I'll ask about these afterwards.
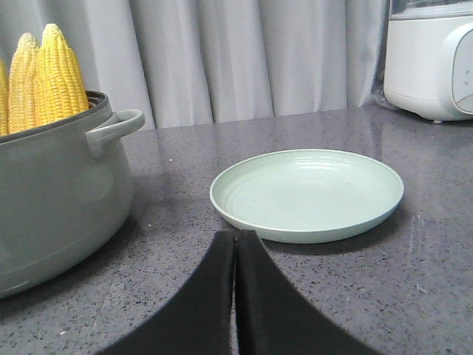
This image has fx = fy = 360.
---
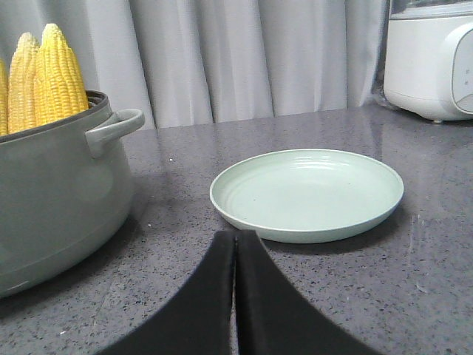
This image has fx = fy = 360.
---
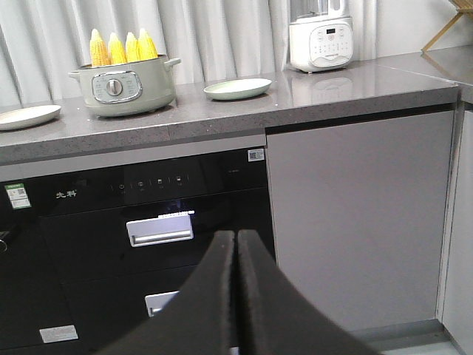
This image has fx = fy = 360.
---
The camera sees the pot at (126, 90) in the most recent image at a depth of 915 millimetres.
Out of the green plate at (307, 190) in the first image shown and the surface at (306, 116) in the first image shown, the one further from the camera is the surface at (306, 116) in the first image shown.
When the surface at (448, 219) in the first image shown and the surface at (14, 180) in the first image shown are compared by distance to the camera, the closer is the surface at (14, 180) in the first image shown.
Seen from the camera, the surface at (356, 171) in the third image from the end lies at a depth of 424 millimetres.
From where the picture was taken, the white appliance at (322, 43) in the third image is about 1222 millimetres away.
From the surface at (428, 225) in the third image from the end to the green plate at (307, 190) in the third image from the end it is 127 millimetres.
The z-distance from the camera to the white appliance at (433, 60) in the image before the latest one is 566 millimetres.
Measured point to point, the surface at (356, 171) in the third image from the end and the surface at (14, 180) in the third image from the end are 338 millimetres apart.
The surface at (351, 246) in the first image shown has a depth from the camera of 326 millimetres.
